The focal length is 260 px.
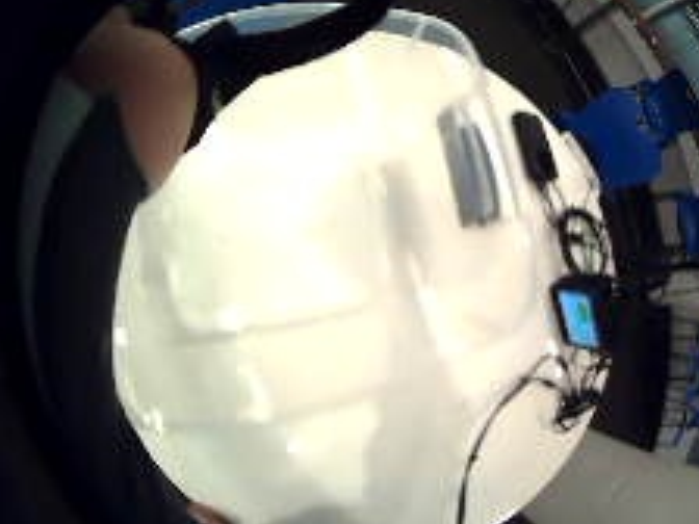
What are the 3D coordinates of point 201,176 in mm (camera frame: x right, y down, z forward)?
(-177, -89, 258)

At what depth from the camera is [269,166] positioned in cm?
27.5

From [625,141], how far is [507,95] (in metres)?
0.461

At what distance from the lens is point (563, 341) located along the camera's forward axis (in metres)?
0.319

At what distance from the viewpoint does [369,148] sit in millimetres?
279

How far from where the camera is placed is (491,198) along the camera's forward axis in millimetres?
203

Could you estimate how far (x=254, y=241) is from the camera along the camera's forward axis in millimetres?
275

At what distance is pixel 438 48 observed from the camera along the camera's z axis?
0.631ft

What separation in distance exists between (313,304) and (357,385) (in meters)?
0.108

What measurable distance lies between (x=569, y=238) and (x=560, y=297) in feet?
0.346

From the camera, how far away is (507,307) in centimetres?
21.6

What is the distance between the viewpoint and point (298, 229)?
0.279m

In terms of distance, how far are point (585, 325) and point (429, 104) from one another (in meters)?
0.383

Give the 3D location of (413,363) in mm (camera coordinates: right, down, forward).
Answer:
(73, 128, 299)

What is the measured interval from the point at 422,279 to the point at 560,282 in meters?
0.236

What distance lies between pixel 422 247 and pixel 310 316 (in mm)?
147

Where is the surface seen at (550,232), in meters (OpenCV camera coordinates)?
(0.325, -0.042, 0.325)

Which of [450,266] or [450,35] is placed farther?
[450,266]

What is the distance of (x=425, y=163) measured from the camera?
27.0 centimetres
